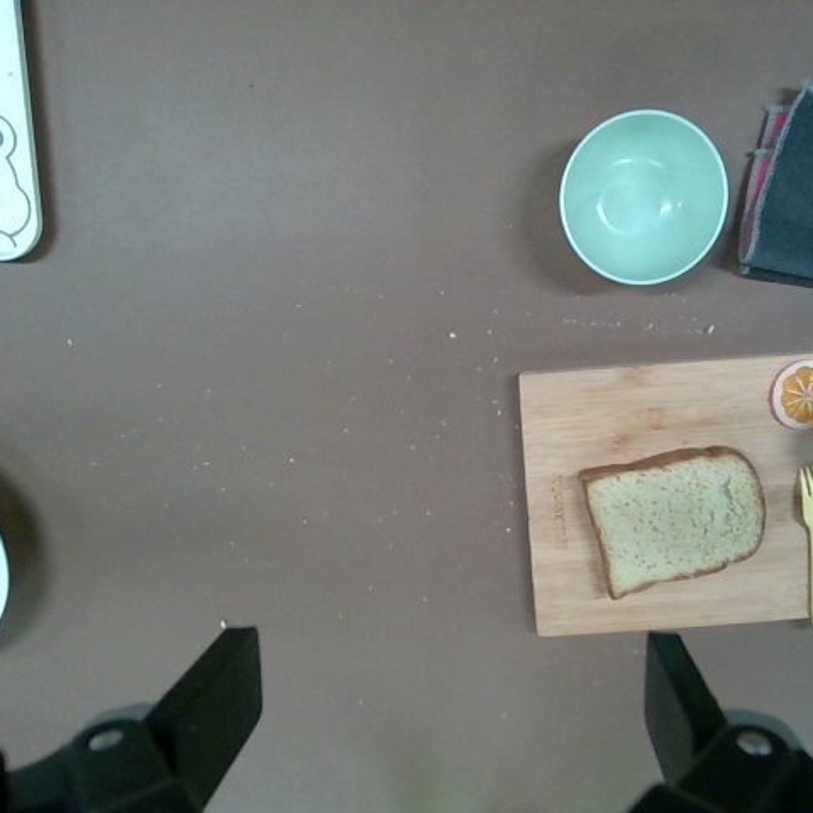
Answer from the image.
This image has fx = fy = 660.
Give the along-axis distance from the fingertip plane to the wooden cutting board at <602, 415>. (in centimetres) 38
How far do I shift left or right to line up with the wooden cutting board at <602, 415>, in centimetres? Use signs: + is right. 10
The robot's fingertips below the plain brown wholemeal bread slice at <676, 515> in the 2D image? yes
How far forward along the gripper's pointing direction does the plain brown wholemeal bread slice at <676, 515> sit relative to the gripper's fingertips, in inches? 15
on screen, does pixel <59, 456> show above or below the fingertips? above
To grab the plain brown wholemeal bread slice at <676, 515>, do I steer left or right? right
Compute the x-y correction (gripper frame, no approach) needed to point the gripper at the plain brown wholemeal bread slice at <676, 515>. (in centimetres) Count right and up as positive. 16, -7
